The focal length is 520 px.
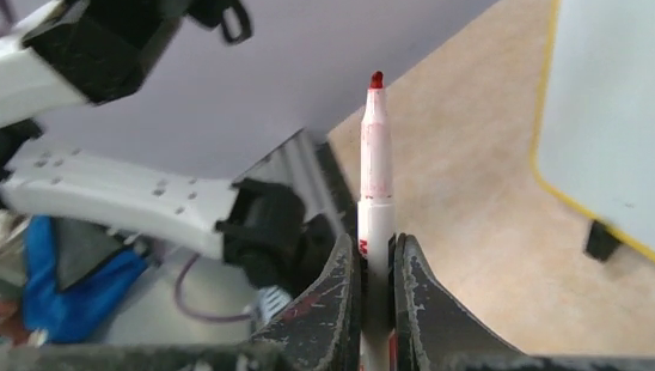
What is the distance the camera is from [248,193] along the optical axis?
1.673 ft

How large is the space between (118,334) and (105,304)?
0.179 feet

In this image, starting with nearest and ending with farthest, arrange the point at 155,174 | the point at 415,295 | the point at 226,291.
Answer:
the point at 415,295
the point at 155,174
the point at 226,291

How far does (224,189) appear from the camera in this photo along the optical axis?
50.9 centimetres

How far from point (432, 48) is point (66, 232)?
0.650m

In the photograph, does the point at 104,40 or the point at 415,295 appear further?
the point at 104,40

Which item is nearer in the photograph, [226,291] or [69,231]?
[226,291]

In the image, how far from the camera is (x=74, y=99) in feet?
1.246

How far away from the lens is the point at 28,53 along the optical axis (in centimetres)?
35.2

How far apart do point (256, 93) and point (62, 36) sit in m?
0.465

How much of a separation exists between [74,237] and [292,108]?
397 mm

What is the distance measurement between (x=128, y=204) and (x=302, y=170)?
300mm

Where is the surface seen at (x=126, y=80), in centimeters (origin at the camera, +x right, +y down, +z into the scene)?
(-12.6, -6.6, 34.4)

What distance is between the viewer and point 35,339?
2.786 feet

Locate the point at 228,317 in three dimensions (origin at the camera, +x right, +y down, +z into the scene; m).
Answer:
(-0.117, 0.160, 0.653)

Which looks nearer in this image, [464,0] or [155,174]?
[155,174]

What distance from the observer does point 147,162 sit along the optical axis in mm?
810

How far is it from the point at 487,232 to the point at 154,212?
1.025 feet

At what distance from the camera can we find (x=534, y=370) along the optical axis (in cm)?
3.2

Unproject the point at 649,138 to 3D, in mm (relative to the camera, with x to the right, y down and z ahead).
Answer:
(222, -32, 329)

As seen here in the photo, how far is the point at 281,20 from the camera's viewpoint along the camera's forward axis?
2.394ft

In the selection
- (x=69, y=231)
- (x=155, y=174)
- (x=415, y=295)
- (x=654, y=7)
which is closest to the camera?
(x=415, y=295)

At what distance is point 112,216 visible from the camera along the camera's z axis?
0.509 m
